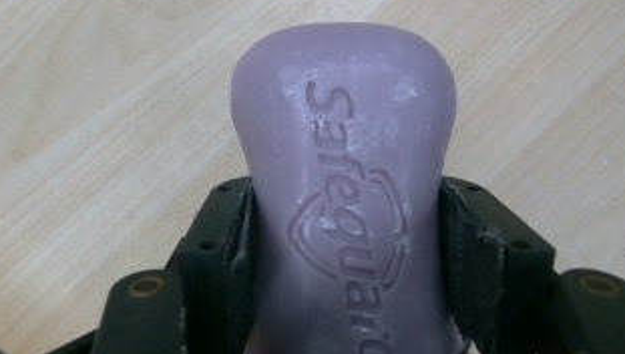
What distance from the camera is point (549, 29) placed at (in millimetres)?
178

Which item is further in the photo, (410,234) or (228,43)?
(228,43)

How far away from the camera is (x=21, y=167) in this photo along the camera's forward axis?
0.536 ft

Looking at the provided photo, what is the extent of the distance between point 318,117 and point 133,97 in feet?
0.376

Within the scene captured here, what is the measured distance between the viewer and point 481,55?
17.5 cm

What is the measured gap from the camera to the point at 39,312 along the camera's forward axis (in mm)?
160

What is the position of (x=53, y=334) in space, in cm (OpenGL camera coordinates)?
(-9.6, -5.8, -16.0)

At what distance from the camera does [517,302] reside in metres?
0.070

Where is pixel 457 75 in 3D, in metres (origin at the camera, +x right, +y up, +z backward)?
(0.058, 0.040, -0.174)

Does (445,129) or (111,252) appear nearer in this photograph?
(445,129)

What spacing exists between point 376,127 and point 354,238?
0.020 meters

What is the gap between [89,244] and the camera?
0.533ft

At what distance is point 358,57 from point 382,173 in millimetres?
22

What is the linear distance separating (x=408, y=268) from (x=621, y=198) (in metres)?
0.142

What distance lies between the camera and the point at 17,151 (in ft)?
0.537

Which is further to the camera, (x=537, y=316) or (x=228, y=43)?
(x=228, y=43)

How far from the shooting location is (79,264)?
16.2cm

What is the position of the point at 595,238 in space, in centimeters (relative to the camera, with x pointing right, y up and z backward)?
(11.2, -2.4, -17.2)

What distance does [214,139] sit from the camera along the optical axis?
0.167m

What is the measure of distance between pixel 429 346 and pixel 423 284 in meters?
0.012

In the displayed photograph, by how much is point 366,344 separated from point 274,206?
3.0 cm
